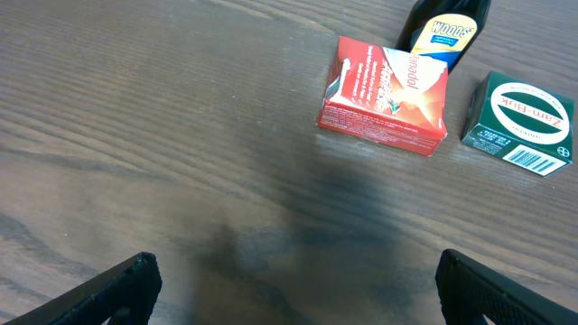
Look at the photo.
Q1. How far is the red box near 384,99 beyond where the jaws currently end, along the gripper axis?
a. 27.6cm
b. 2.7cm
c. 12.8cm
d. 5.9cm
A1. c. 12.8cm

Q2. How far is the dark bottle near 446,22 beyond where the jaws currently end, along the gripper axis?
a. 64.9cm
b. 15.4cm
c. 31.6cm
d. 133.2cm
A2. b. 15.4cm

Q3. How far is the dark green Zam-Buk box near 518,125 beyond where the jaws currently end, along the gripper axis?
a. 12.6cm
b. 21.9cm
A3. a. 12.6cm

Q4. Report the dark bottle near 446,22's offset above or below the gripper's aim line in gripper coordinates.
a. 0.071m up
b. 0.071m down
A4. a. 0.071m up

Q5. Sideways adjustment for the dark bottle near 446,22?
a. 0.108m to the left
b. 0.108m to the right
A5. b. 0.108m to the right

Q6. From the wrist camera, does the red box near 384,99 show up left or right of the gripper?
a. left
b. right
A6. b. right

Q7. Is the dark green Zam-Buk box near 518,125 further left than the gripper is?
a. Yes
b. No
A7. b. No

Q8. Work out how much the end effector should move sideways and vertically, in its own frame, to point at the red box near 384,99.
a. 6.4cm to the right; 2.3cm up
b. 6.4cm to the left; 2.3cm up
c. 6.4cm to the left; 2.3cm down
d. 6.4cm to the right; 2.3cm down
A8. a. 6.4cm to the right; 2.3cm up

